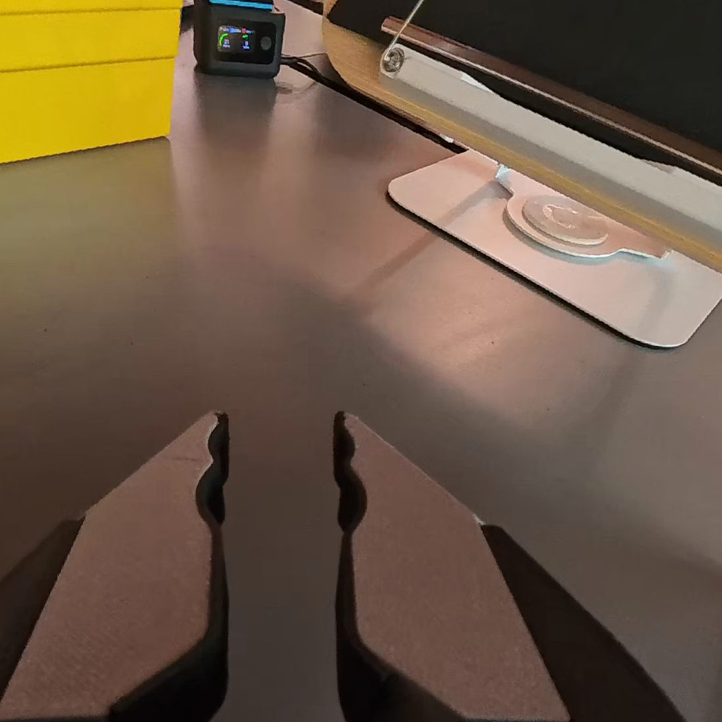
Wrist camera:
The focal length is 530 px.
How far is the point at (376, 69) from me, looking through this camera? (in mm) Approx. 347 millimeters.
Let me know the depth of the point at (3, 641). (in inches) Approx. 2.3 inches.
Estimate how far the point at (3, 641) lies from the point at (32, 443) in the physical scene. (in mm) Approx. 157 millimeters.
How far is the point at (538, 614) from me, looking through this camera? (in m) Approx. 0.075 meters.
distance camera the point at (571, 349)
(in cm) Approx. 33.3 centimeters.
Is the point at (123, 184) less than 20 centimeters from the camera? No.
